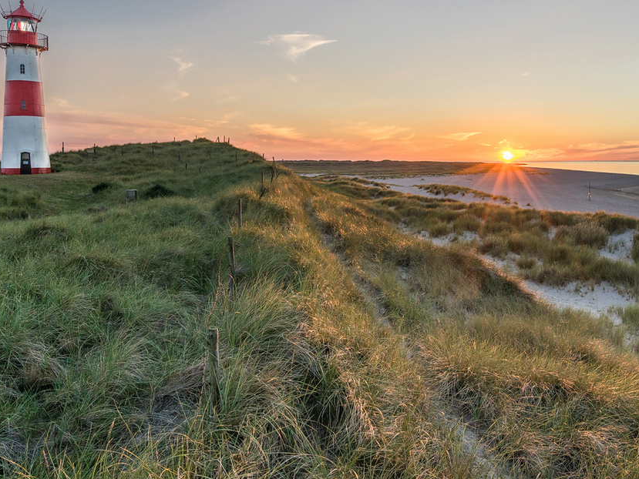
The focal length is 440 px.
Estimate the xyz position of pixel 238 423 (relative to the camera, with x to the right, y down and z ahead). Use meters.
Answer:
(-0.53, 1.30, 3.55)

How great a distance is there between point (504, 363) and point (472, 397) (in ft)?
2.00

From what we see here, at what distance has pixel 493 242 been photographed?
15524 mm

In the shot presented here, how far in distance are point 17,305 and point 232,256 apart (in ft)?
6.79

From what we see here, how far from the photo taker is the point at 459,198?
1298 inches

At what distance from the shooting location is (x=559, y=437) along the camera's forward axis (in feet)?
12.2

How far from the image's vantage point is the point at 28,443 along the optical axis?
3534mm

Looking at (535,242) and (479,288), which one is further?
(535,242)

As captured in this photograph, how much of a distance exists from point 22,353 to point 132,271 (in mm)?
2517

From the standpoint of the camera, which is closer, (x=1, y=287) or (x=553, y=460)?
(x=553, y=460)

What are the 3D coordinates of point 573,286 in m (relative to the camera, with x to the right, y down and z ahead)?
(7.00, 1.24, 11.54)

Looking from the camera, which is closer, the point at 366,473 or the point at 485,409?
the point at 366,473

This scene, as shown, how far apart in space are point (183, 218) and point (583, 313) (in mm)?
9305

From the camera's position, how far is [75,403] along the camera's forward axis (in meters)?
3.91

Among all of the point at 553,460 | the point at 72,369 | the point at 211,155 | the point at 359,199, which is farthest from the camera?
the point at 211,155

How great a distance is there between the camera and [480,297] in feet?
32.5

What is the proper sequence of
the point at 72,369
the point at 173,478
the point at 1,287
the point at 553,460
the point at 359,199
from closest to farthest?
the point at 173,478, the point at 553,460, the point at 72,369, the point at 1,287, the point at 359,199

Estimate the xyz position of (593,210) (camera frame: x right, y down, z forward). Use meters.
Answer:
(16.65, -1.77, 24.76)

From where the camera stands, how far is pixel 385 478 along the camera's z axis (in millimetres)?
3179

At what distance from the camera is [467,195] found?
35071 mm

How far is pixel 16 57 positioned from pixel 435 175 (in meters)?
59.7

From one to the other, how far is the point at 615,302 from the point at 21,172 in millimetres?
34661

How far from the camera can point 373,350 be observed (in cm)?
468
